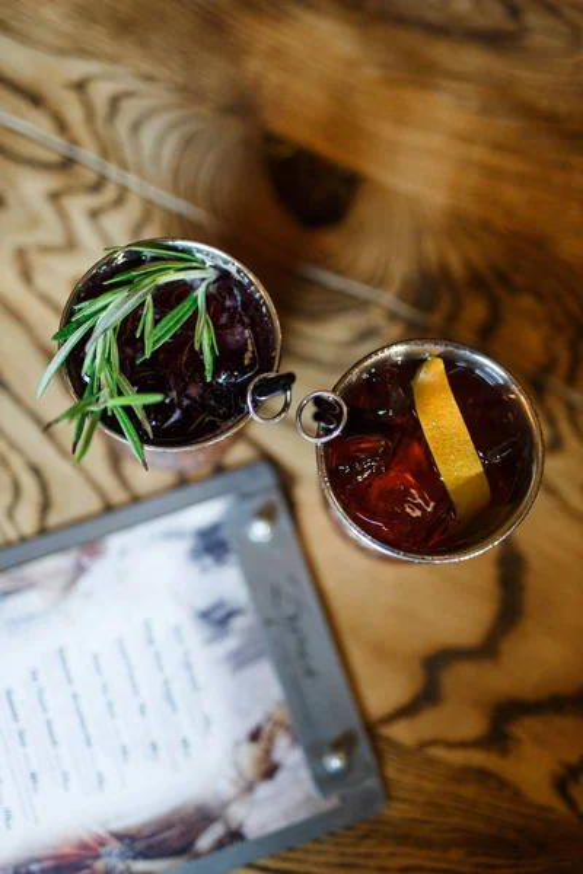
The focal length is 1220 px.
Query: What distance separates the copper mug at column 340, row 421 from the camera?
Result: 0.458 m
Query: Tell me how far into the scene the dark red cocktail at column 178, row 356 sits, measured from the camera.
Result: 0.470 m
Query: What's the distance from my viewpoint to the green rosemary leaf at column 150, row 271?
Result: 0.454 m
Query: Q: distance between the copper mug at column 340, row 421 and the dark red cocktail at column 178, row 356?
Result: 0.068 m
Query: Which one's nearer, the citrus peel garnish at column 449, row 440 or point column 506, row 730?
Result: The citrus peel garnish at column 449, row 440
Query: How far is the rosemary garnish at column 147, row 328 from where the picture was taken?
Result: 0.451 m
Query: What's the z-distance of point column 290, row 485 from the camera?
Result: 0.549 m
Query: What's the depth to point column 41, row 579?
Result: 0.529 m
